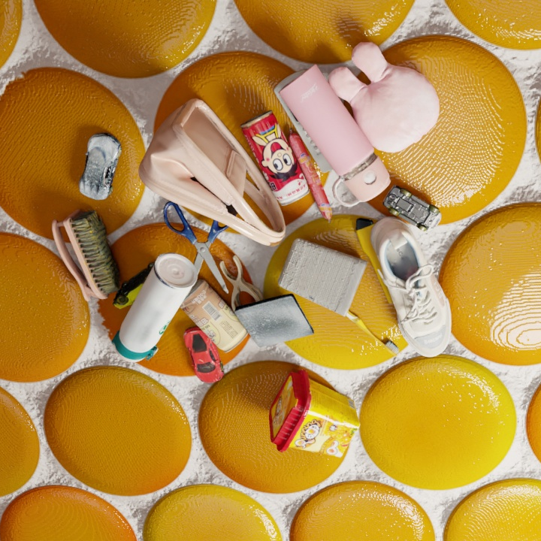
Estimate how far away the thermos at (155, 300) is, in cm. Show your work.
Edge pixels: (183, 256), (128, 359)
Actual span across the view ≈ 18.4 cm
Span in pixels = √((183 - 128)² + (359 - 256)²) = 117 px
Focal length ≈ 690 px
Distance from the camera = focal length · actual span / span in pixels = 690 · 18.4 / 117 = 108.5 cm
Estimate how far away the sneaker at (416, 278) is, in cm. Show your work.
Edge pixels: (389, 217), (437, 355)
Actual span across the view ≈ 22.4 cm
Span in pixels = √((437 - 389)² + (355 - 217)²) = 146 px
Distance from the camera = focal length · actual span / span in pixels = 690 · 22.4 / 146 = 105.9 cm
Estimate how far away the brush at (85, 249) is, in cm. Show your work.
Edge pixels: (74, 212), (103, 299)
Actual span across the view ≈ 14.6 cm
Span in pixels = √((103 - 74)² + (299 - 212)²) = 92 px
Distance from the camera = focal length · actual span / span in pixels = 690 · 14.6 / 92 = 109.5 cm
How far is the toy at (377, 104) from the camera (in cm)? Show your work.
Edge pixels: (354, 46), (419, 140)
Actual span across the view ≈ 16.2 cm
Span in pixels = √((419 - 354)² + (140 - 46)²) = 114 px
Distance from the camera = focal length · actual span / span in pixels = 690 · 16.2 / 114 = 98.1 cm
